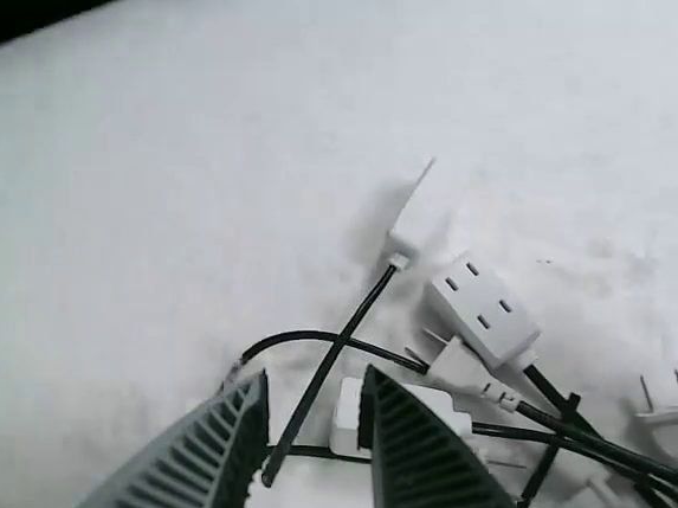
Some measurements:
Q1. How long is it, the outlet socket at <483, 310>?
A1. 4.4 cm.

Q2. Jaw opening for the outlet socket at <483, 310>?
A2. Just about 2.6 cm.

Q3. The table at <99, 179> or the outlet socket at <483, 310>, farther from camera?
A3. It's the table.

